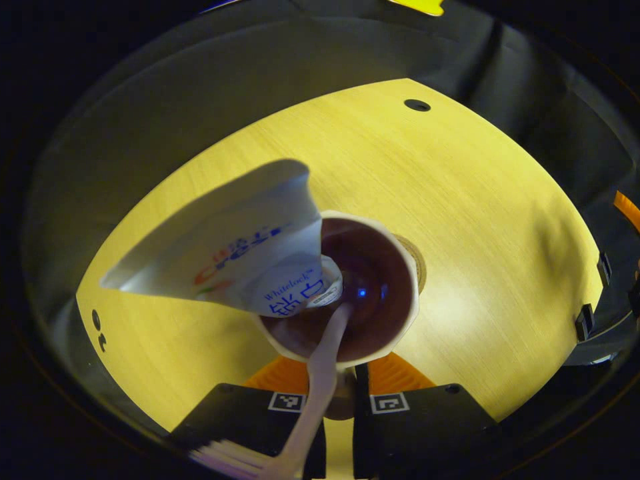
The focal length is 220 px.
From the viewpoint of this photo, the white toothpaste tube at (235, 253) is 51 millimetres away.
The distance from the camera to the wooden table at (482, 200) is 245 millimetres.
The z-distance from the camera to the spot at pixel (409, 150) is 286 millimetres.
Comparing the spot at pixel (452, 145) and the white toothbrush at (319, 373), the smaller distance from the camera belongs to the white toothbrush at (319, 373).
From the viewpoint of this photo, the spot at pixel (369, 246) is 115 millimetres away.
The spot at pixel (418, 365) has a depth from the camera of 184 millimetres.
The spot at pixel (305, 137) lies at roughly 311 millimetres from the camera.
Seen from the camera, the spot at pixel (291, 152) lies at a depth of 301 millimetres.
